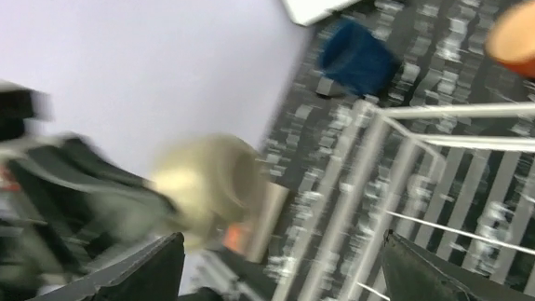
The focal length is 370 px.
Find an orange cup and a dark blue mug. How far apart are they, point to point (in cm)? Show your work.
Orange cup: pixel (528, 41), depth ≈ 33.1 cm
Dark blue mug: pixel (354, 60), depth ≈ 50.7 cm
Offset in the image plane ≈ 13.5 cm
Depth offset = 50.7 − 33.1 = 17.6 cm
Distance = √(offset in the image plane² + depth offset²) = √(13.5² + 17.6²) = 22.2 cm
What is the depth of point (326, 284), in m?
0.500
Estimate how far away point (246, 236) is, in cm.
67.8
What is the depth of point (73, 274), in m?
0.245
